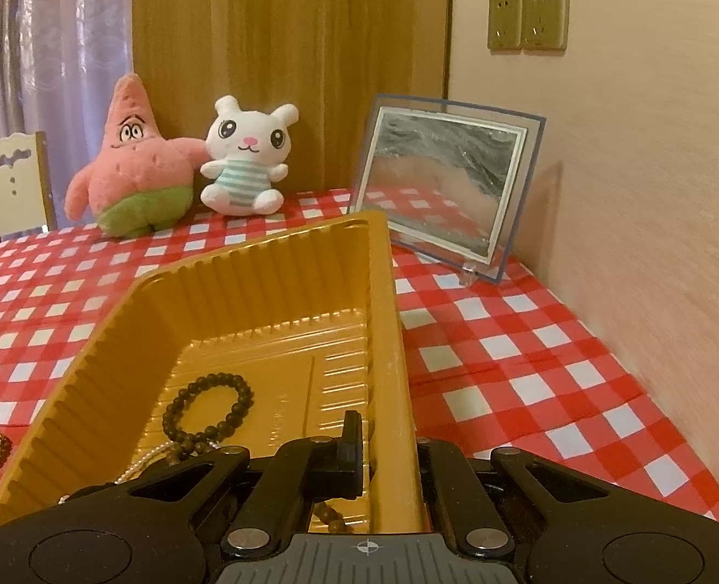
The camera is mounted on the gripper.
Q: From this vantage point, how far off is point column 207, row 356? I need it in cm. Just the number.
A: 27
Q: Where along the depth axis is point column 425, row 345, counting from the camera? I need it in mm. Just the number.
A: 316
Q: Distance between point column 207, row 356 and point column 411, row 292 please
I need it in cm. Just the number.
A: 20
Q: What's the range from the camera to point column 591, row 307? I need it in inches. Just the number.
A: 13
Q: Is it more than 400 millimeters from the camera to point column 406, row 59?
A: yes
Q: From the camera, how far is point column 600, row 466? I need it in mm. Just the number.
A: 205
